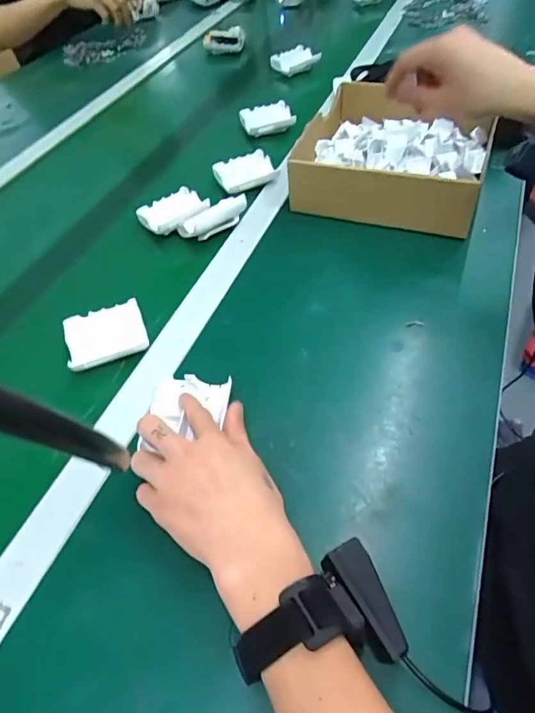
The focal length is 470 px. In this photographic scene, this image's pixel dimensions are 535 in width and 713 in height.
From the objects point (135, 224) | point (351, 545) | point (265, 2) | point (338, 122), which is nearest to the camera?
point (351, 545)

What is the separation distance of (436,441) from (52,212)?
69.2 centimetres

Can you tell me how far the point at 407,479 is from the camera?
39.8cm

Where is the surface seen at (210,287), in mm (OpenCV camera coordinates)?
(-68, -82, 556)

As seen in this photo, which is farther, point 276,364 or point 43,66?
point 43,66

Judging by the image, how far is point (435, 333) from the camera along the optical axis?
0.474 metres

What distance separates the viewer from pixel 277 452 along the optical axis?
1.315 ft

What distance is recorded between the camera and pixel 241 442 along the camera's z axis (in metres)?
0.358

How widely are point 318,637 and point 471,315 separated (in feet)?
1.150

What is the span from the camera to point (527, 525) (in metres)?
0.409

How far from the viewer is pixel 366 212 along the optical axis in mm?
572

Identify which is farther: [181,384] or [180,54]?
[180,54]

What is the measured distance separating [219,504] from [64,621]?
144 mm

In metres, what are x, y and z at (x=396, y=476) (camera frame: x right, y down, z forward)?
(0.109, 0.101, 0.396)

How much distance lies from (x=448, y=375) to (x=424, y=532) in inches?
5.72

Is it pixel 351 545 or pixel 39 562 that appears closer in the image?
pixel 351 545

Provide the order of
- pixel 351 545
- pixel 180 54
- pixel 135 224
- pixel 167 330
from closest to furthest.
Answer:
pixel 351 545
pixel 167 330
pixel 135 224
pixel 180 54

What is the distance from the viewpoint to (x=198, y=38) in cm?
100.4

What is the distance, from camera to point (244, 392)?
0.443 meters

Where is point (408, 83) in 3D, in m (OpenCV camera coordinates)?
(0.149, -0.288, 0.495)

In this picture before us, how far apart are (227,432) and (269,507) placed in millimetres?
76

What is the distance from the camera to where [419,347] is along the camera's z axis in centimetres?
46.7

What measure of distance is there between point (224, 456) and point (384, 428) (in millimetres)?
155
